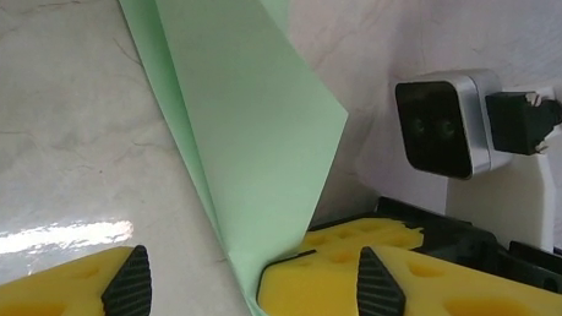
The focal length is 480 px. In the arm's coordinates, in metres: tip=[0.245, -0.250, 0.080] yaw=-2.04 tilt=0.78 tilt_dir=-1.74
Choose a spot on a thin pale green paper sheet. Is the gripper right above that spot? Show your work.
Thin pale green paper sheet: pixel (254, 121)
Where the gripper would land: (99, 175)
Error right in the picture ≈ 0.041 m
Error up in the picture ≈ 0.012 m
Picture right, in the arm's axes = (cos(yaw), sin(yaw)) = (cos(-2.04), sin(-2.04)) = (-0.452, -0.892)
Picture up, in the arm's axes = (-sin(yaw), cos(yaw)) = (0.892, -0.452)
Move = error right × picture right + error up × picture up = 0.041 × (-0.452, -0.892) + 0.012 × (0.892, -0.452) = (-0.008, -0.042) m
Goal = tip + move = (0.245, -0.250) + (-0.008, -0.042) = (0.237, -0.292) m
Distance to move = √((-0.008)² + (-0.042)²) = 0.043 m
Lined up (within 0.02 m)? 0.043 ≥ 0.02, so no
